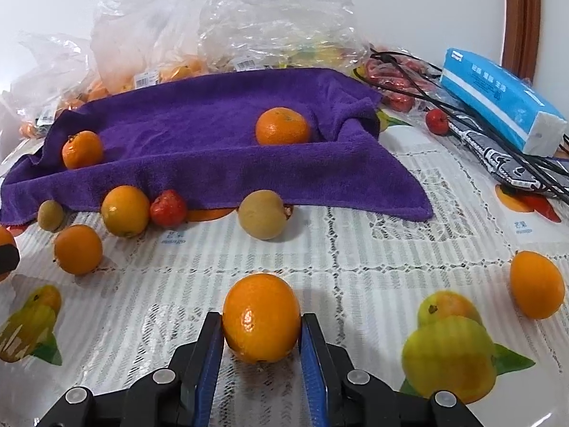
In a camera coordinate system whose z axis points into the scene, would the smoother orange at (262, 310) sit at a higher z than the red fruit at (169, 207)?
No.

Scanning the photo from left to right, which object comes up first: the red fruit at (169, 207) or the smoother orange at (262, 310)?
The red fruit.

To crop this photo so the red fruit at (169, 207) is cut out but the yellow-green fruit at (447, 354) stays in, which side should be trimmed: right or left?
Left.

